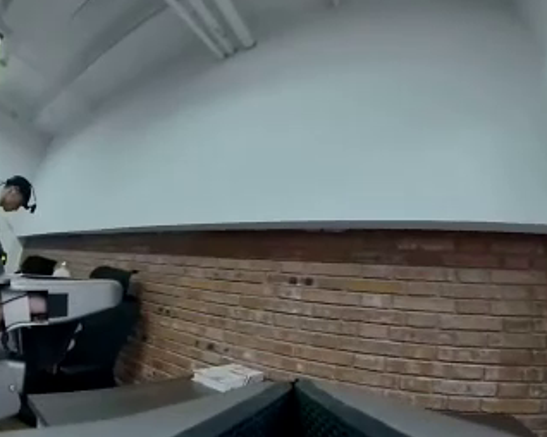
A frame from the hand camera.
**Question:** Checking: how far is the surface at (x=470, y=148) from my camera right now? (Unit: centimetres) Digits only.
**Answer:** 82.0

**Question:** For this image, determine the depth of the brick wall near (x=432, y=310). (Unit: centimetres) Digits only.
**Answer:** 79.1

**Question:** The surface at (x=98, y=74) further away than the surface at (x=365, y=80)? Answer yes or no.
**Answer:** Yes.

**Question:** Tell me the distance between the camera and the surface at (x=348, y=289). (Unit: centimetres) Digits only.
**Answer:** 96.2

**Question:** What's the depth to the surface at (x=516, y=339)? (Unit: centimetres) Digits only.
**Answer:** 61.2

